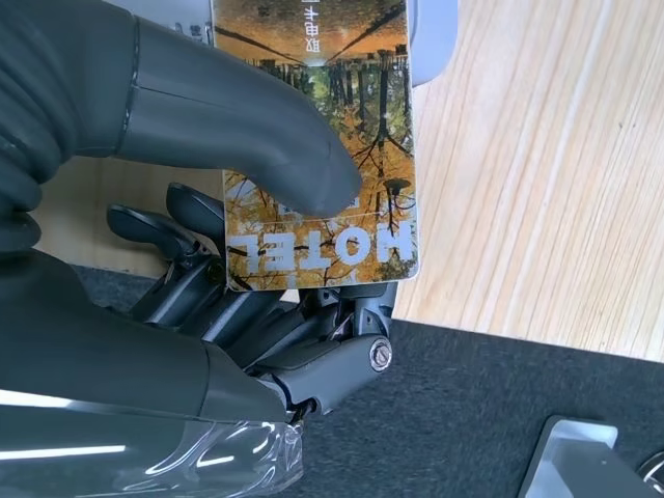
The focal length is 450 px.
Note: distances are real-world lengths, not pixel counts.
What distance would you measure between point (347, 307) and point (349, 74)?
66 mm

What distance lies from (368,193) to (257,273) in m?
0.038

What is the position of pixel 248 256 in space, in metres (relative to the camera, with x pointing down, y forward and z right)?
(0.002, 0.127, -0.023)

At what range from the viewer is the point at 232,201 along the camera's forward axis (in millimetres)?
126

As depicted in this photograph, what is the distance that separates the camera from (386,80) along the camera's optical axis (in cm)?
11.7

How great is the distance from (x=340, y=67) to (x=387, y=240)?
0.154 feet

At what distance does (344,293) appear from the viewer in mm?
135

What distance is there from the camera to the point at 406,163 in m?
0.119

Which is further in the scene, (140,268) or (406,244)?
(140,268)

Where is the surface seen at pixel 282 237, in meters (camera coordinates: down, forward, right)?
(-0.003, 0.125, -0.014)

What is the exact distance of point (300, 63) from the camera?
0.118 metres

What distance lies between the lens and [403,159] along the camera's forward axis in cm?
11.9

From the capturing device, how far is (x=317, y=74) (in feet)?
0.386

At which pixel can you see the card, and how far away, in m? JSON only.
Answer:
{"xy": [366, 115], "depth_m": 0.118}

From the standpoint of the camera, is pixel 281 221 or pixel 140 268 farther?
pixel 140 268

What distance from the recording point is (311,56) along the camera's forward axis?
0.117 metres
